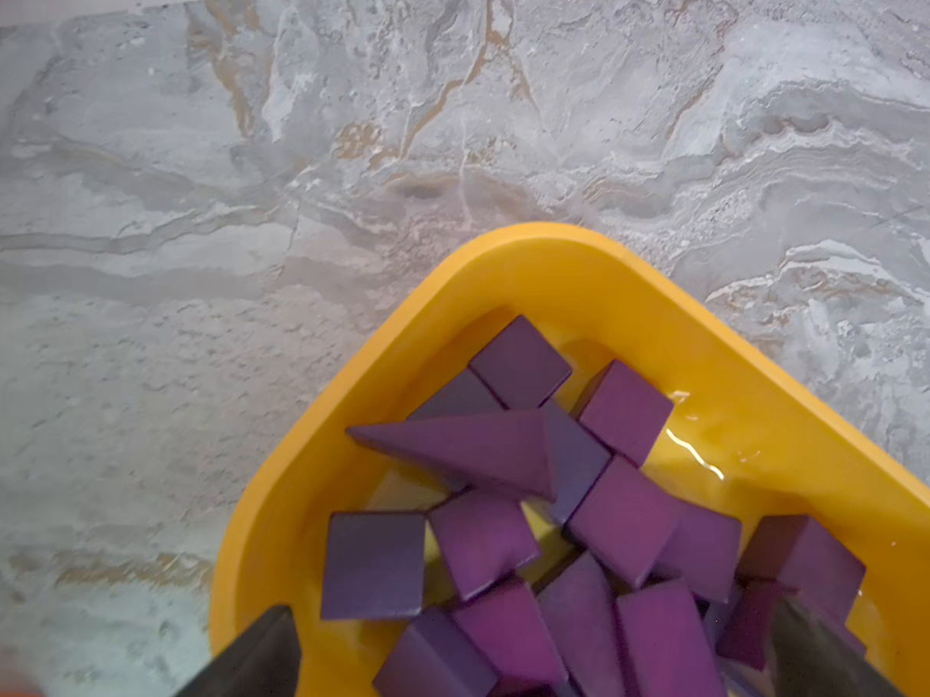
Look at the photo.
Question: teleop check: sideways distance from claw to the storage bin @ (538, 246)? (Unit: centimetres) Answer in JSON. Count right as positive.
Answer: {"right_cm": 0.1}

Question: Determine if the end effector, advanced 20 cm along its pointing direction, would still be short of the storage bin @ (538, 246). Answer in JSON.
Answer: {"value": false}

